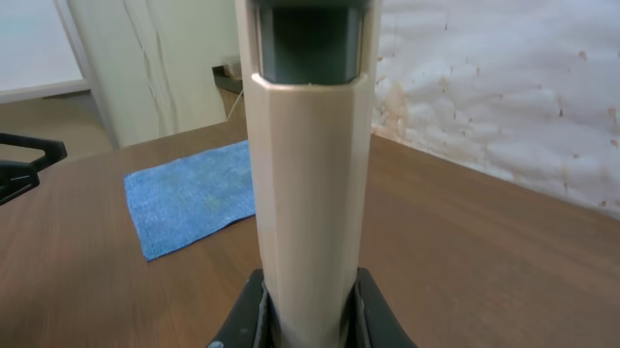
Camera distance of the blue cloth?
19.6 inches
